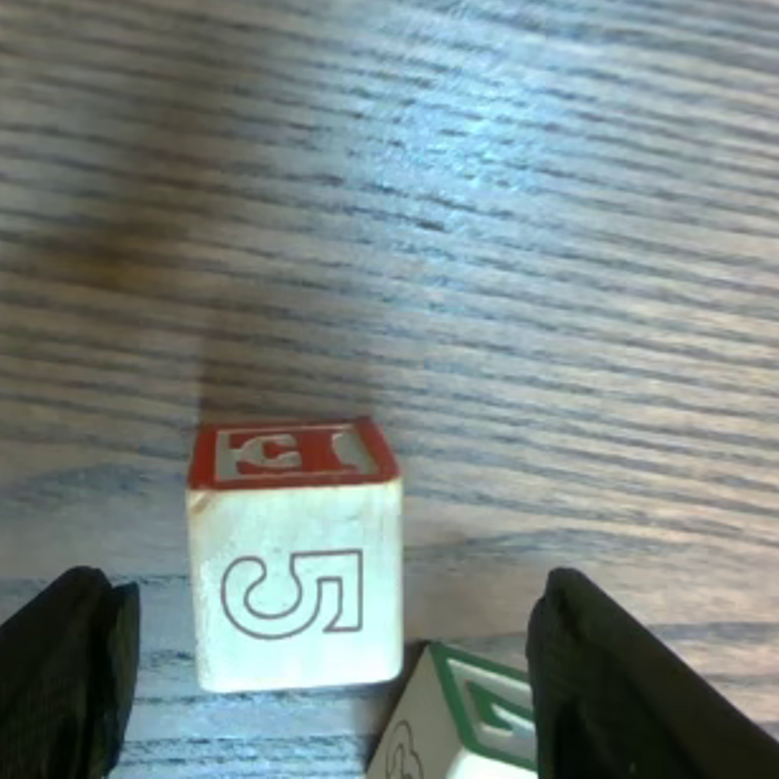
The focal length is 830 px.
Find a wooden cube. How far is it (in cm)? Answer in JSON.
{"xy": [293, 483], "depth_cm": 11.4}
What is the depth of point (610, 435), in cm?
14.5
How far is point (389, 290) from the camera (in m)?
0.14
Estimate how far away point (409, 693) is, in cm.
14.3
